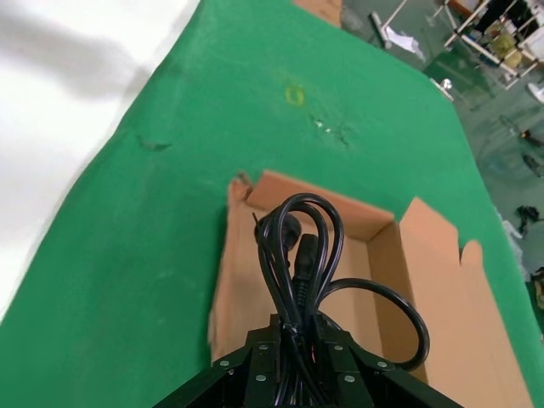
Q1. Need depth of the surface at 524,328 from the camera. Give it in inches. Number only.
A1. 18.7

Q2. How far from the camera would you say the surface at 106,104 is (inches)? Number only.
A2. 14.3

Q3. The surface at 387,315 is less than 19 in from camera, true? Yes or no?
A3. Yes

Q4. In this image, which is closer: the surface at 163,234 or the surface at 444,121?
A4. surface at 163,234

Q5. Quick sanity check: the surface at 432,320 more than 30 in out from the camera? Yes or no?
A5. No

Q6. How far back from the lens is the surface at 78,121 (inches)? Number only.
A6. 13.3

